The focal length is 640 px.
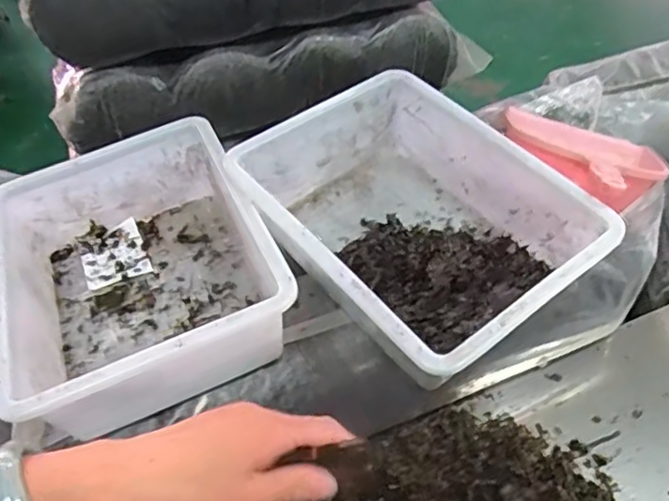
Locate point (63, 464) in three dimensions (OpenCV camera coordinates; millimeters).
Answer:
(-153, 121, 363)

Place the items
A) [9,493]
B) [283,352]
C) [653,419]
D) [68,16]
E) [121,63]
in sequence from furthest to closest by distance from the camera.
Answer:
[121,63] → [68,16] → [653,419] → [283,352] → [9,493]

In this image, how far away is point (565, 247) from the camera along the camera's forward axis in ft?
2.357

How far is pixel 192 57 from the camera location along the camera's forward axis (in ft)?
4.097

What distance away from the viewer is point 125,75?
123.6 cm

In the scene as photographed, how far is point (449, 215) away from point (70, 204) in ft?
1.600

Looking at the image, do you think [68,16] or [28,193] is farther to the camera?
[68,16]

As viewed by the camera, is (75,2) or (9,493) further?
(75,2)

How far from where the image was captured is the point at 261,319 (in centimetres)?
58.8

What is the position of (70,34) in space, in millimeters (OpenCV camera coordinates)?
(-462, -380, 1124)

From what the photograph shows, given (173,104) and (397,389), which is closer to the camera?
(397,389)

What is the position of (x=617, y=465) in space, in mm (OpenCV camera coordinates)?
(338, 258, 753)

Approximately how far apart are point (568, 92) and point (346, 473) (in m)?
0.666

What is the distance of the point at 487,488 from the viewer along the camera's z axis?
2.412ft

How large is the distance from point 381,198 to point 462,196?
0.104 metres

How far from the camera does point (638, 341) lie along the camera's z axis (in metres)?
0.878

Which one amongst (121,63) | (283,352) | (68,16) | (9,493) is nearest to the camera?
(9,493)

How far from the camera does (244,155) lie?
747 mm

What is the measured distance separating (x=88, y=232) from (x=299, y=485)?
0.574 metres

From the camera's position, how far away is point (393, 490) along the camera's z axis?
747 mm

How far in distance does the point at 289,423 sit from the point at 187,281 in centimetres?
40.6

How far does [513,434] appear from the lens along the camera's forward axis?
791 millimetres

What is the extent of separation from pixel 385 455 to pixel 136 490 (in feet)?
1.542
